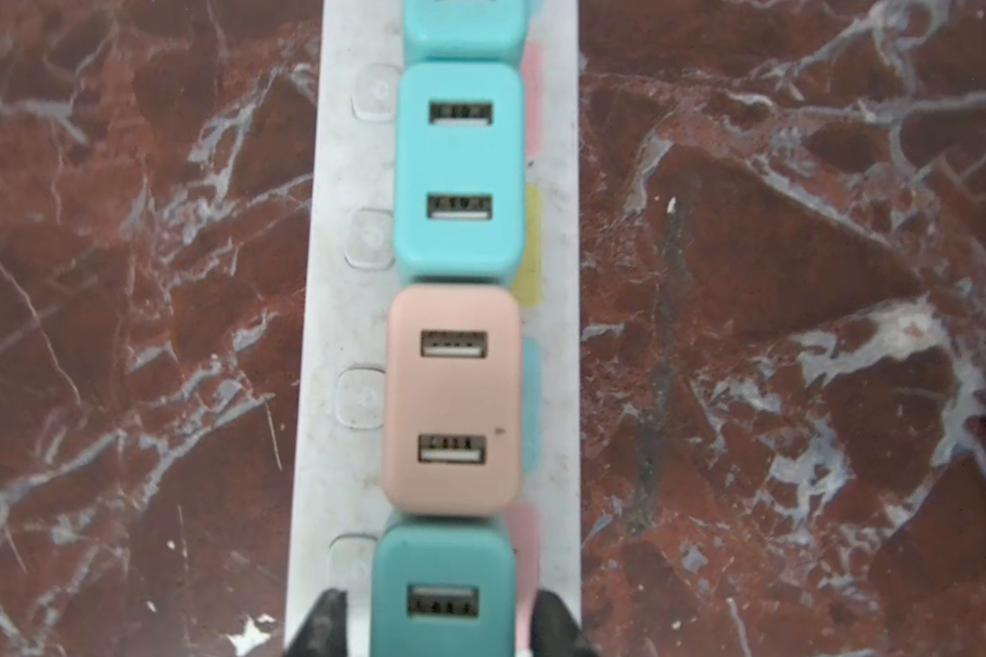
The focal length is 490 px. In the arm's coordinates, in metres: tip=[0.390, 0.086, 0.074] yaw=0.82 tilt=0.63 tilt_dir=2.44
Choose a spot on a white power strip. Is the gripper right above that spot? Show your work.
White power strip: pixel (336, 318)
Spot straight below the gripper: (426, 614)
Error right in the image: about -0.027 m
Error up in the image: about 0.061 m
Image right, in the arm's axes = (cos(yaw), sin(yaw)) = (cos(0.82), sin(0.82)) = (0.682, 0.731)
Image up, in the arm's axes = (-sin(yaw), cos(yaw)) = (-0.731, 0.682)
Move = error right * image right + error up * image up = -0.027 * (0.682, 0.731) + 0.061 * (-0.731, 0.682) = (-0.063, 0.022) m
Target = tip + move = (0.390, 0.086) + (-0.063, 0.022) = (0.327, 0.108) m
Length of the move = sqrt((-0.063)^2 + 0.022^2) = 0.067 m
Lined up (within 0.02 m)? 0.067 >= 0.02, so no
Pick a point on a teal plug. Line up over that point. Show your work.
Teal plug: pixel (442, 647)
Spot straight below the gripper: (426, 614)
Error right in the image: about 0.003 m
Error up in the image: about -0.002 m
Image right, in the arm's axes = (cos(yaw), sin(yaw)) = (cos(0.82), sin(0.82)) = (0.682, 0.731)
Image up, in the arm's axes = (-sin(yaw), cos(yaw)) = (-0.731, 0.682)
Move = error right * image right + error up * image up = 0.003 * (0.682, 0.731) + (-0.002) * (-0.731, 0.682) = (0.004, 0.001) m
Target = tip + move = (0.390, 0.086) + (0.004, 0.001) = (0.394, 0.087) m
Length of the move = sqrt(0.004^2 + 0.001^2) = 0.004 m
Lined up before moving (within 0.02 m)? 0.004 < 0.02, so yes
